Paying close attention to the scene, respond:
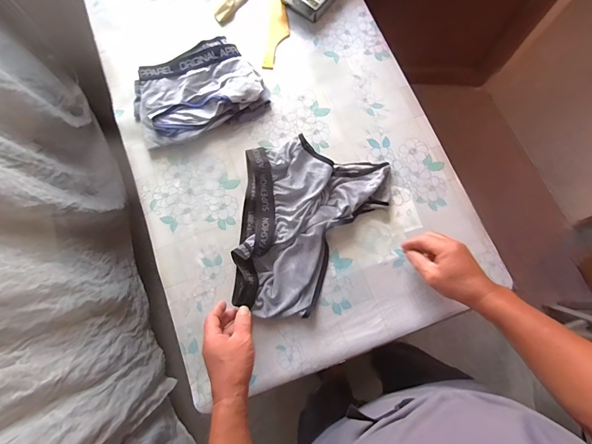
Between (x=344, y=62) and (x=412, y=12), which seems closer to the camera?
(x=344, y=62)

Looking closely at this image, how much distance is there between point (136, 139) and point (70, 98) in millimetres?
605

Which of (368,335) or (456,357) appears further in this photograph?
(456,357)

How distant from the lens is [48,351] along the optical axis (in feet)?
2.405

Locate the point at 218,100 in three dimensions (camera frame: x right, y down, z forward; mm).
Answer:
(-152, -237, 656)

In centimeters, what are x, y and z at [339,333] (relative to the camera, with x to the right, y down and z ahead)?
(7.6, 19.3, 58.2)

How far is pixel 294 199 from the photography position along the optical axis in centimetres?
62.9

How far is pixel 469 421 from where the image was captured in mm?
337

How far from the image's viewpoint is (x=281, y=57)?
731 millimetres

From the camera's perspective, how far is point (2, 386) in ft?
1.886

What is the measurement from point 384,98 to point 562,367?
1.789 feet

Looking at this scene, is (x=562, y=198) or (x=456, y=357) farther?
(x=562, y=198)

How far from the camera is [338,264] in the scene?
0.609 m

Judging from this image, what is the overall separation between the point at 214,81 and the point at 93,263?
67.3 centimetres

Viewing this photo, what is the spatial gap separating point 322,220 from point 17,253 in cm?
67.6

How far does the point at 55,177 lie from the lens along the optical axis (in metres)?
0.971

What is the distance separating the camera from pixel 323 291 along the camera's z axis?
0.602 meters

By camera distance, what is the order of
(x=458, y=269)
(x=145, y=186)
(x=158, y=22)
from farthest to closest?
1. (x=158, y=22)
2. (x=145, y=186)
3. (x=458, y=269)

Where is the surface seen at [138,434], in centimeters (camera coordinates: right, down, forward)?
(-43.8, 58.9, 93.6)

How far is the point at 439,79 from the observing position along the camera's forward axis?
164.3cm

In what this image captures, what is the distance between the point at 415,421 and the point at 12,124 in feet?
3.659

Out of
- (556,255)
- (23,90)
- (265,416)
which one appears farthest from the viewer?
(556,255)

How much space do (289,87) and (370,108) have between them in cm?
17.7
